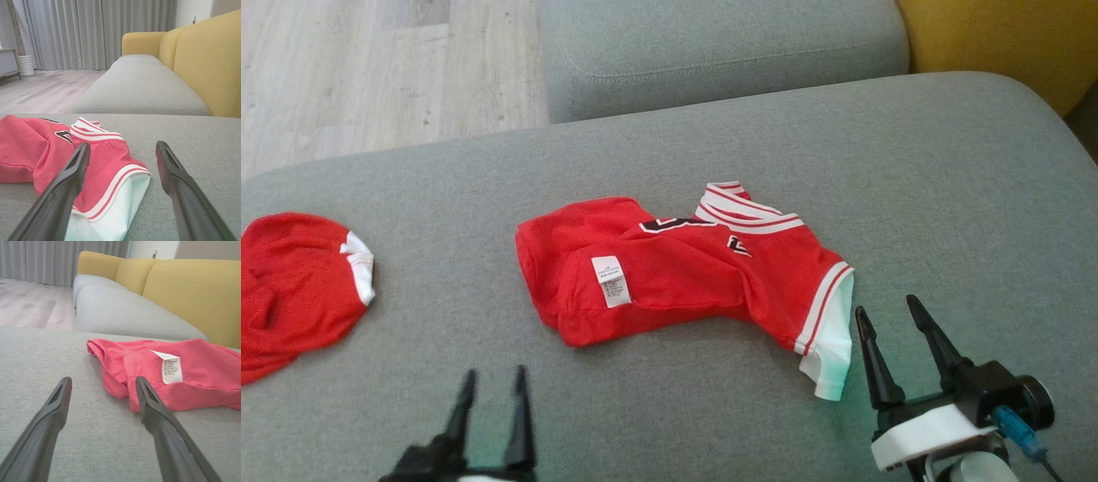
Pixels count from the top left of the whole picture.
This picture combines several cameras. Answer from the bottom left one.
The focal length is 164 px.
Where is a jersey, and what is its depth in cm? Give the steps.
Position in the image: (206, 378)
Edge pixels: (198, 408), (206, 341)
Apparent span = sqrt((206 - 198)**2 + (408 - 341)**2) = 67 px
Real span ~ 9.3 cm
Depth = focal length * real span / apparent span = 164 * 9.3 / 67 = 22.8 cm
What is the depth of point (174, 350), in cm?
23.2
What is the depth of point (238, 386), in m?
0.22
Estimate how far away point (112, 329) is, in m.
0.61
